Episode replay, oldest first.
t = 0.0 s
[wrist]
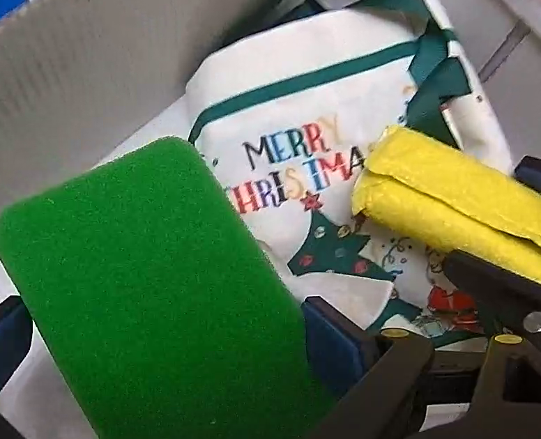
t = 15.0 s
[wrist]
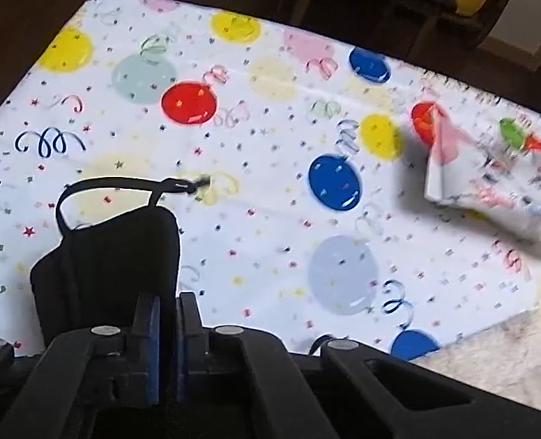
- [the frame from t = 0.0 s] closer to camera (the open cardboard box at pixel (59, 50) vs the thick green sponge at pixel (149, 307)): The thick green sponge
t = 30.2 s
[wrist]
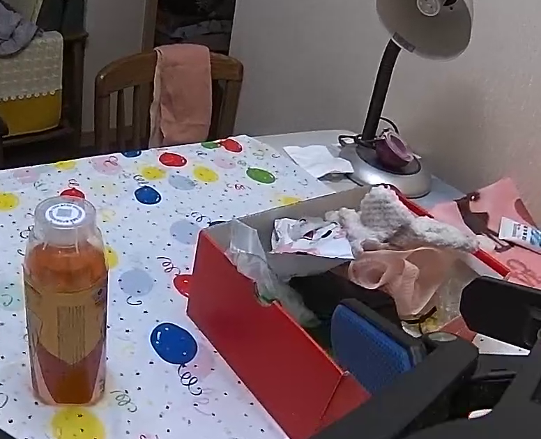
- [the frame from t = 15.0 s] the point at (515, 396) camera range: 11.2 inches
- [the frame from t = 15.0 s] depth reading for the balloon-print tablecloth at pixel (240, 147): 12.8 inches
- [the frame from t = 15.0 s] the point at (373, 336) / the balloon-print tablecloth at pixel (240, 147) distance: 5.5 inches
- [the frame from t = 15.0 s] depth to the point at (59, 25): 53.8 inches
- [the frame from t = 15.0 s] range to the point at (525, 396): 11.4 inches
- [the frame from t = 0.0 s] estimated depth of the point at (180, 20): 7.5 inches
